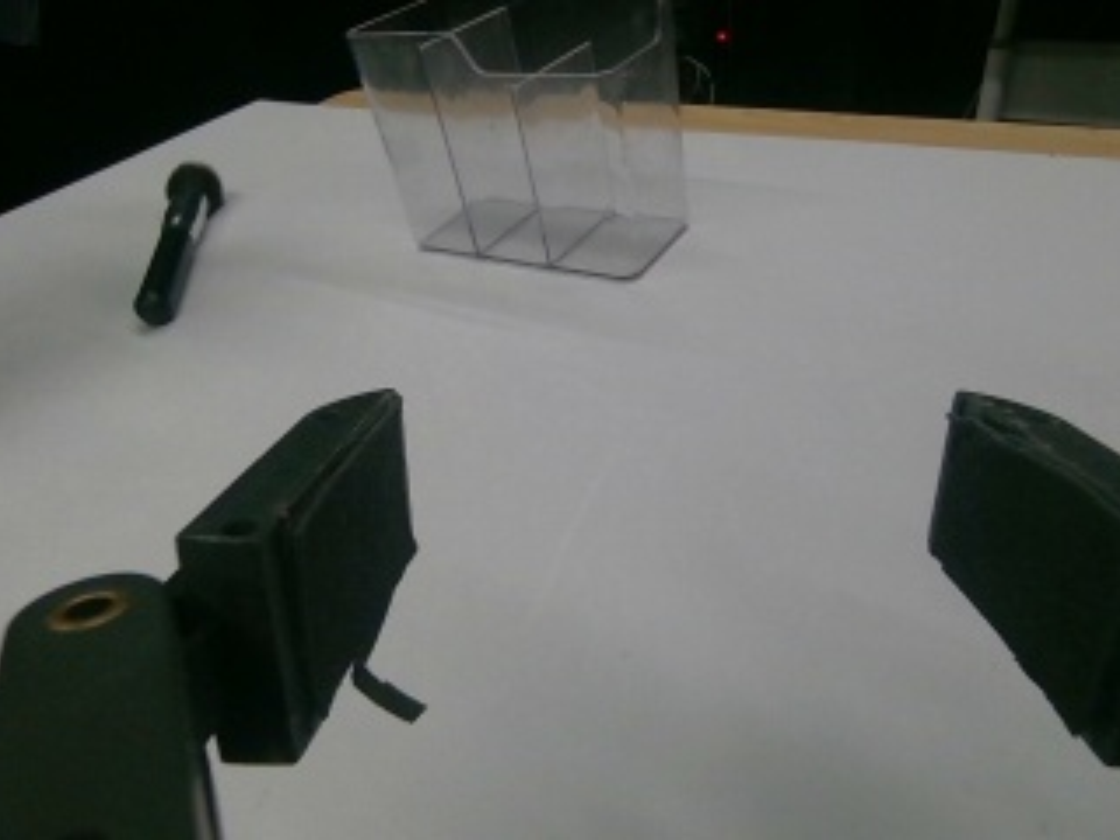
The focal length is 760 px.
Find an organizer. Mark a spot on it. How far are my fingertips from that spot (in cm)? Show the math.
Where the fingertips would meet: pixel (671, 463), depth ≈ 11.2 cm
Organizer: pixel (537, 155), depth ≈ 30.3 cm
Ahead = object depth − fingertip depth = 30.3 − 11.2 = 19.1 cm
Right of the fingertips ≈ -3.8 cm
Down from the fingertips ≈ -11.2 cm
Straight-line distance = √(ahead² + right² + down²) = √(19.1² + (-3.8)² + (-11.2)²) = 22.5 cm
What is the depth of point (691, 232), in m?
0.353
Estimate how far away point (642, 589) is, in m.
0.203
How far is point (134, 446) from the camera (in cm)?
28.3
